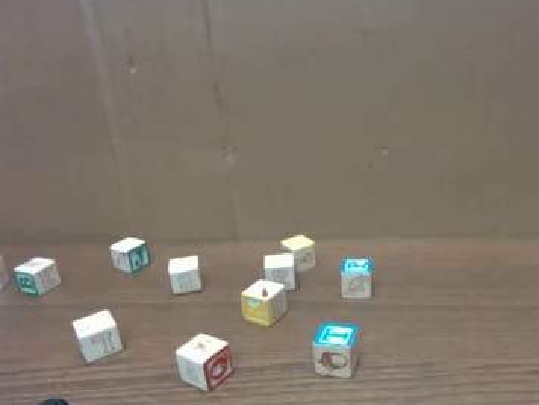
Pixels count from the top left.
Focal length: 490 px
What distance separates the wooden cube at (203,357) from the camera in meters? 0.377 m
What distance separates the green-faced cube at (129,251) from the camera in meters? 0.567 m
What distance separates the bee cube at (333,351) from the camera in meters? 0.384 m
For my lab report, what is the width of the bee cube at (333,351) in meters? 0.033 m
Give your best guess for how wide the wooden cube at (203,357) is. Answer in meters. 0.047 m
